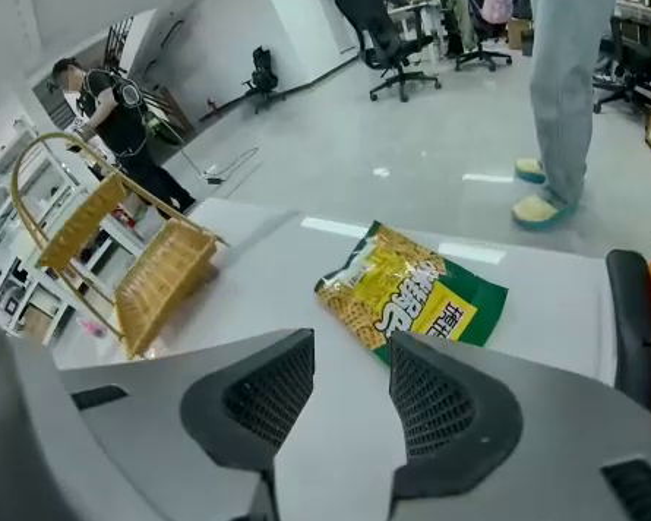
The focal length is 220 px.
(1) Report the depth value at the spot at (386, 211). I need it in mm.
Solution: About 881 millimeters
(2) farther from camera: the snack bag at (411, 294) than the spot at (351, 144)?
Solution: No
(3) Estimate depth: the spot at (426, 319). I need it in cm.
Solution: About 18.2 centimeters
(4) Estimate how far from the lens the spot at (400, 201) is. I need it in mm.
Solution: About 883 millimeters
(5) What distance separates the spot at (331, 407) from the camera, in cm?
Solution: About 18.6 centimeters
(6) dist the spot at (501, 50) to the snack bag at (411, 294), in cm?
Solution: About 353.7 centimeters
